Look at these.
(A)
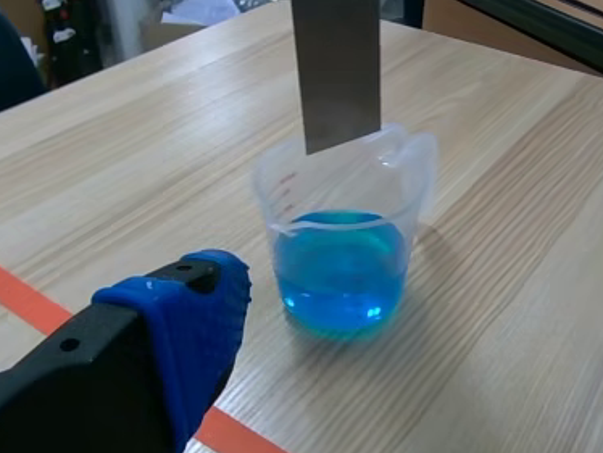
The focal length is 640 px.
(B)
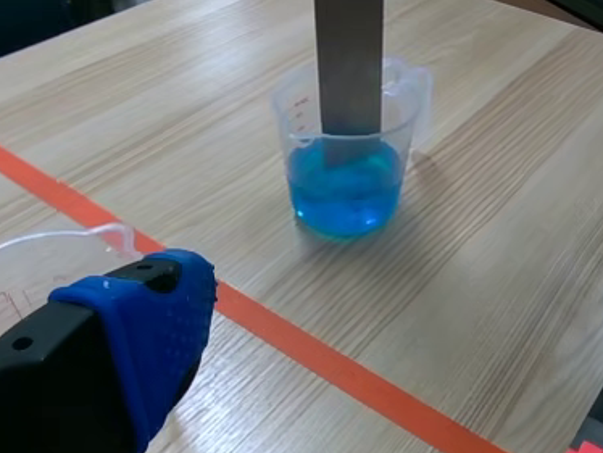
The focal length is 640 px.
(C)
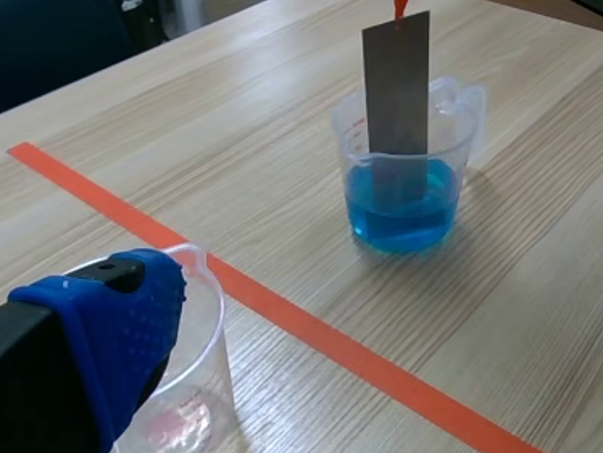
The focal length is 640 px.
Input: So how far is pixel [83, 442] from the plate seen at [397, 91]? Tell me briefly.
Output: My estimate is 33.4 centimeters.
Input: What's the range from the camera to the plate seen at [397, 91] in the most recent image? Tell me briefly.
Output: That's 39.5 centimeters.
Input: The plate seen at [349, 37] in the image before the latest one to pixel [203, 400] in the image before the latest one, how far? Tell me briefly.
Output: About 21.2 centimeters apart.
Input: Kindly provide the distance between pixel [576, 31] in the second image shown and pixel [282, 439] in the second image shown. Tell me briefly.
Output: They're about 58.2 centimeters apart.
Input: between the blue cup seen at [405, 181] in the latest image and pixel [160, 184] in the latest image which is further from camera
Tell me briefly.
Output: Pixel [160, 184] in the latest image is the more distant one.
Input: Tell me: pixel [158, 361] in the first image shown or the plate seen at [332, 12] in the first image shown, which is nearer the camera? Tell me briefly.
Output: Pixel [158, 361] in the first image shown is closer.
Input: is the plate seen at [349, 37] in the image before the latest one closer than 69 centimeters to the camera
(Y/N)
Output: Y
